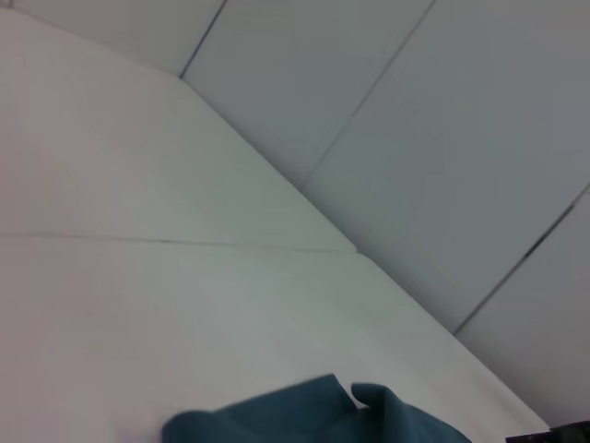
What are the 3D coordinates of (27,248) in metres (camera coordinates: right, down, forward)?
(-0.199, 0.018, 0.431)

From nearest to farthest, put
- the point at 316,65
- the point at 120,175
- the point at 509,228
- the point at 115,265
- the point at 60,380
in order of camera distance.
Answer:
the point at 60,380 → the point at 115,265 → the point at 120,175 → the point at 509,228 → the point at 316,65

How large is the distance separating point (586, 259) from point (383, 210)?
31.8cm

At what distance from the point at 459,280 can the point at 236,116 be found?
0.556 meters

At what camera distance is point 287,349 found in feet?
1.755

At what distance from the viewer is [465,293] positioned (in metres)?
0.898

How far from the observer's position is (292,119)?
1088 millimetres

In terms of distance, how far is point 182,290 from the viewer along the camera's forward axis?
20.21 inches

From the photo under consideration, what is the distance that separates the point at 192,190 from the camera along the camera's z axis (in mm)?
730

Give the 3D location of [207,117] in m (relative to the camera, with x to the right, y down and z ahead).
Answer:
(-0.159, -0.211, 1.098)

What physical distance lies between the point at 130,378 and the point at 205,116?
30.70 inches

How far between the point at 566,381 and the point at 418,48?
22.58 inches

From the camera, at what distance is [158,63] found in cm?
116.6

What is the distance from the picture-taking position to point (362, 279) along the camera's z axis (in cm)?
84.0

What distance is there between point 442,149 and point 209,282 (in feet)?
1.748

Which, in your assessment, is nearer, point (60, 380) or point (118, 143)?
point (60, 380)

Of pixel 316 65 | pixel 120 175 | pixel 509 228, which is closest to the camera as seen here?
pixel 120 175

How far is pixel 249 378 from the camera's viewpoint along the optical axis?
458mm

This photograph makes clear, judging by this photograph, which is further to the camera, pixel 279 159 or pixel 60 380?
pixel 279 159

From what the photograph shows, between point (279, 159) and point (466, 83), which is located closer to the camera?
point (466, 83)

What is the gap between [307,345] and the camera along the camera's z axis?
1.851 ft

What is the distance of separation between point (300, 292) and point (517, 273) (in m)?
0.383

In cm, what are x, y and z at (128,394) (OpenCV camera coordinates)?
(-10.4, 10.9, 36.6)
